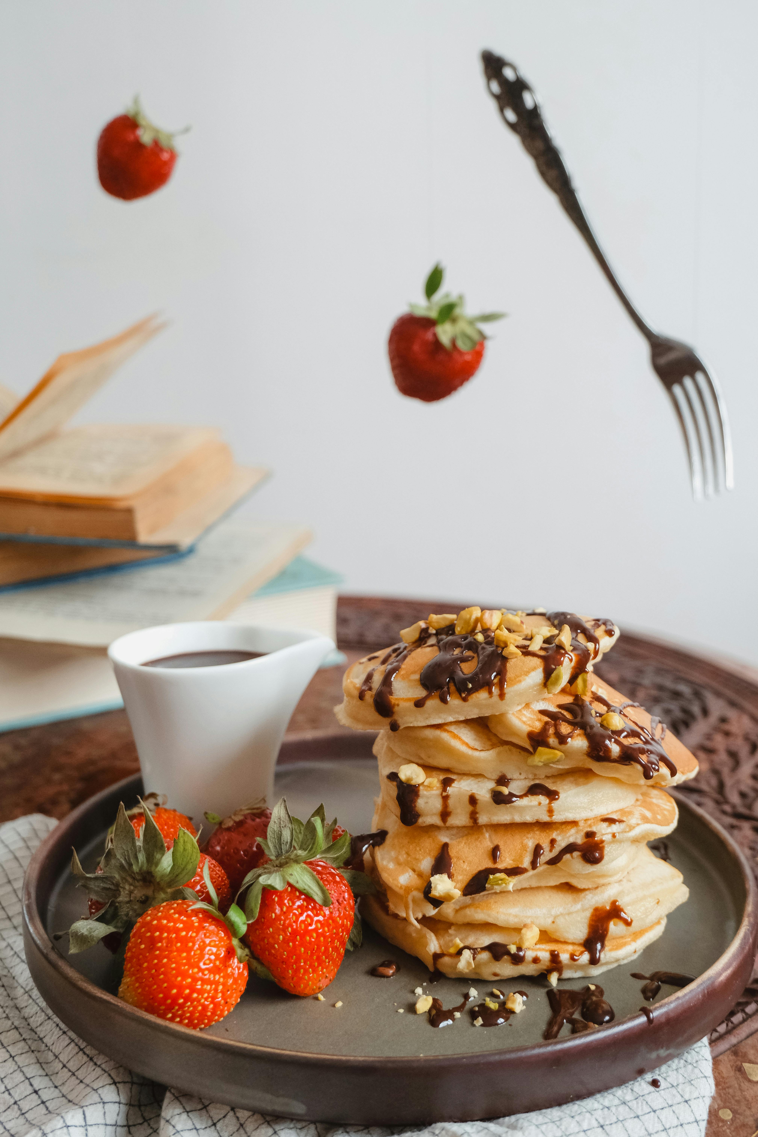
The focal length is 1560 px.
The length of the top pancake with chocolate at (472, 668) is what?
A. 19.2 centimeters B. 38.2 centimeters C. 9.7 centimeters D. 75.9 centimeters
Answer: C
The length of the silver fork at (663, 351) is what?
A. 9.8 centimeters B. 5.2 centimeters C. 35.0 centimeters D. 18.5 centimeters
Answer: D
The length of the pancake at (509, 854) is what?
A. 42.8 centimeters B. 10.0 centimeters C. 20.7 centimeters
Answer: B
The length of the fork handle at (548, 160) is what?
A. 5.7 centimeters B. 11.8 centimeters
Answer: B
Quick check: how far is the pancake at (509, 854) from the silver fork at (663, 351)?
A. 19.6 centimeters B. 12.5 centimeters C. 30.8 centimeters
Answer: A
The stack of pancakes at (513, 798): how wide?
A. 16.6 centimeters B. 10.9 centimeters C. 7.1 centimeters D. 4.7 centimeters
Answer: B
